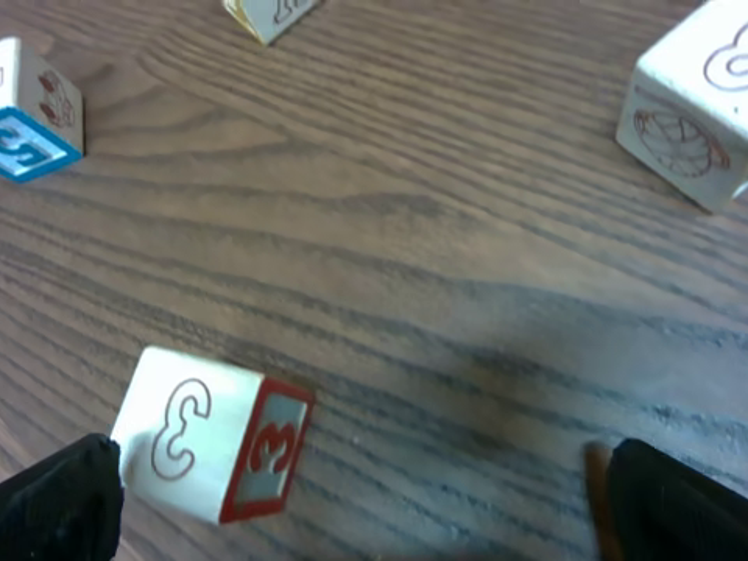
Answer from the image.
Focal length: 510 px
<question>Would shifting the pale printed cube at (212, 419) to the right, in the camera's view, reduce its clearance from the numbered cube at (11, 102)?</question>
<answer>no</answer>
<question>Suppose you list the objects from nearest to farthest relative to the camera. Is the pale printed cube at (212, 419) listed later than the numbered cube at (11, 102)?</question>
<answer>no</answer>
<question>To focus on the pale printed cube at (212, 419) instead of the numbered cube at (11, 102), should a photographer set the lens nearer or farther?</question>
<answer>nearer</answer>
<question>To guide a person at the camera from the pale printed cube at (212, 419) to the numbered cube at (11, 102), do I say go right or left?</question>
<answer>left</answer>
